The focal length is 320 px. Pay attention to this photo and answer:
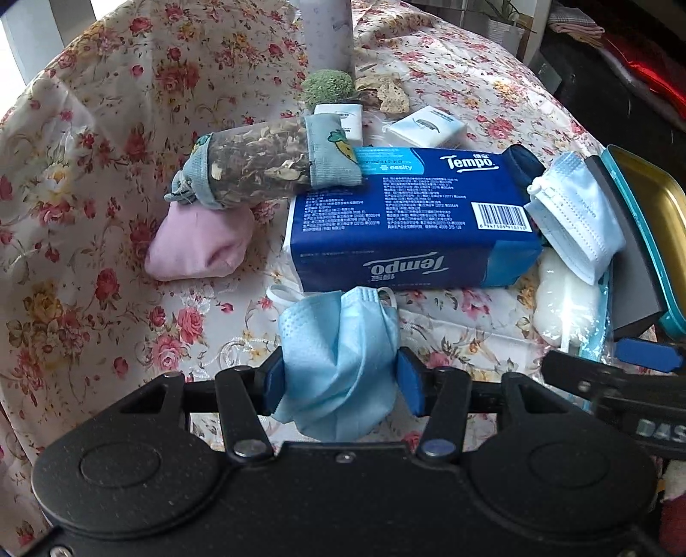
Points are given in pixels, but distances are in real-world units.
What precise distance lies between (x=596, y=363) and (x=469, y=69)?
47.4 centimetres

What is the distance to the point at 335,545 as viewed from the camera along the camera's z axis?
0.037m

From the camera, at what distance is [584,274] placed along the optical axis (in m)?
0.165

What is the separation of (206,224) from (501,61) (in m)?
0.595

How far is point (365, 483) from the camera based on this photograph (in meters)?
0.052

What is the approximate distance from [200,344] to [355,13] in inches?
25.29

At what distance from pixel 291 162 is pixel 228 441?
150mm

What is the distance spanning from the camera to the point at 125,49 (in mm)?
169

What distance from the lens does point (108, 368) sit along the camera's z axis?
0.172 m

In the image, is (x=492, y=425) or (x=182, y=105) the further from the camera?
(x=182, y=105)

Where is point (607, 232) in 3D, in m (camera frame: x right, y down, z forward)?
(0.161, -0.029, 0.147)

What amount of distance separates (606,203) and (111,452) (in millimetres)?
250

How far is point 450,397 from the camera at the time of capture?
0.082 meters

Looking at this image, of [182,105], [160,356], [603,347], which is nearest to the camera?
[603,347]

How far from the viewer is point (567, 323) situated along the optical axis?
16.9cm

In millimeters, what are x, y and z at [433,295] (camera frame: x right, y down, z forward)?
(60, 11, 215)

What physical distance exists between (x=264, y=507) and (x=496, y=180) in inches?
8.42

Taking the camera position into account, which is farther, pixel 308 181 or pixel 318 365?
pixel 308 181

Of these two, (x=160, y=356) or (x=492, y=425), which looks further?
(x=160, y=356)

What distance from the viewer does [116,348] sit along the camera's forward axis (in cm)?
18.3

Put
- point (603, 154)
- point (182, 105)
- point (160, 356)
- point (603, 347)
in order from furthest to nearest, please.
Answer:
1. point (603, 154)
2. point (182, 105)
3. point (160, 356)
4. point (603, 347)

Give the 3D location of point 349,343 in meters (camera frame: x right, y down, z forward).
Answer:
(0.001, 0.026, 0.127)

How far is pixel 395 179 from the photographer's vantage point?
0.190 metres
